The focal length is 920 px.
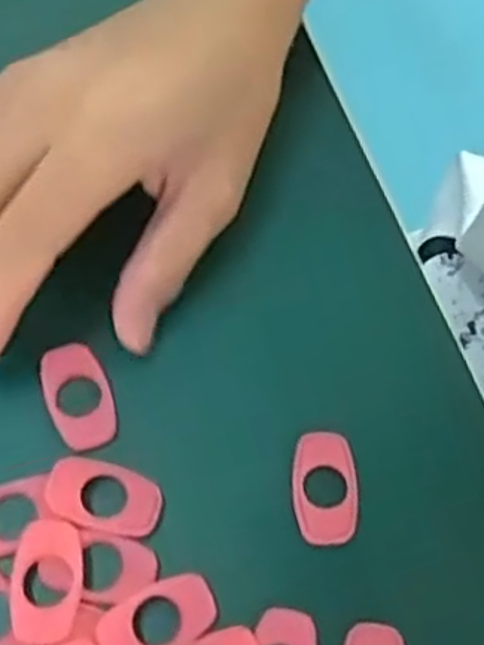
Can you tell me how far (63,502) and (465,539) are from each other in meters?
0.15

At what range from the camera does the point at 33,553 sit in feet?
0.84

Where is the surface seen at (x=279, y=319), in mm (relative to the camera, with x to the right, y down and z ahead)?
(14, -1, 331)

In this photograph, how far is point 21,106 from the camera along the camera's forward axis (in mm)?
258

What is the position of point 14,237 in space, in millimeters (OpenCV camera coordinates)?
(-61, -23, 251)

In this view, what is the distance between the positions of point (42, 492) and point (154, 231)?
0.08 metres

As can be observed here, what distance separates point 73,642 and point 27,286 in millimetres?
96

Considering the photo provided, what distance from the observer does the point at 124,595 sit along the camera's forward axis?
0.833 ft

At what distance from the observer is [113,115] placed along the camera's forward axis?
0.25m

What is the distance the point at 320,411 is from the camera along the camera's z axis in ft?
1.10

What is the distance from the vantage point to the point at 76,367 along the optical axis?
28.1 centimetres

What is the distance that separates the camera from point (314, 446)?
0.28m

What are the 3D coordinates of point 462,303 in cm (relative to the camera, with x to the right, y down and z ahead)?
(10.8, -0.9, 44.7)

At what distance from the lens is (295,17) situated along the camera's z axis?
0.29 m

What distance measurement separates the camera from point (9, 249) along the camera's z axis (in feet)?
0.82

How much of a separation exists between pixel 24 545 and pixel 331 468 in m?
0.09
